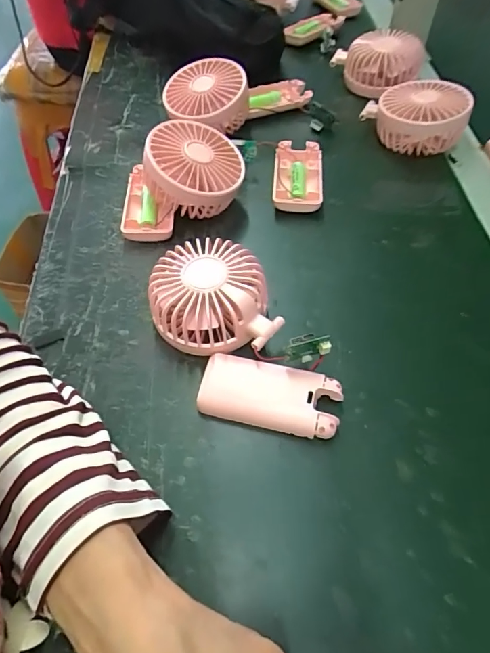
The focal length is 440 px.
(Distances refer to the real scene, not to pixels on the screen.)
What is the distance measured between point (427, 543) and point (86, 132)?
0.492 metres

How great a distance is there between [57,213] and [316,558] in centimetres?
36.9

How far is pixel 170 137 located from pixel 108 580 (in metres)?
0.333

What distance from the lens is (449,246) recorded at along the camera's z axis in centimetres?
38.9

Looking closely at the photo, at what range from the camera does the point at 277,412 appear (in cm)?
29.4

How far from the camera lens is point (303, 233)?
407 millimetres

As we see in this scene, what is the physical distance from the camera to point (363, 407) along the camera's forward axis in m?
0.309

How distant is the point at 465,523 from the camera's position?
26.5 centimetres

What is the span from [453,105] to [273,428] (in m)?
0.361

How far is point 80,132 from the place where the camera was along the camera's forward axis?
0.482m

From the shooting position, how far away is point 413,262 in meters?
0.381

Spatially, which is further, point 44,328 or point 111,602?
point 44,328

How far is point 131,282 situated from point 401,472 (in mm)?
252

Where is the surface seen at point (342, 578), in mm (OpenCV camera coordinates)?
(55, 142, 251)

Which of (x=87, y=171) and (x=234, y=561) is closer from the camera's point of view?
(x=234, y=561)

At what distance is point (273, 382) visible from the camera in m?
0.304

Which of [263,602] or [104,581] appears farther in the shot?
[263,602]

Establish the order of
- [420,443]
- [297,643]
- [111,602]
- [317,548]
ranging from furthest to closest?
[420,443] > [317,548] > [297,643] > [111,602]

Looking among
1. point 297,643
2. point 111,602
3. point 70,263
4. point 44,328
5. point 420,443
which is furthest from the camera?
point 70,263

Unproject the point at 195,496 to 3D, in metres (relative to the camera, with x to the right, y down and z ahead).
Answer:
(-0.031, 0.106, 0.276)

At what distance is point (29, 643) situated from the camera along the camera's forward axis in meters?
0.211

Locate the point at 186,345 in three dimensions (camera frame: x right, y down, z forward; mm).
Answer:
(-42, 14, 319)

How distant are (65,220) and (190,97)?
0.592 ft
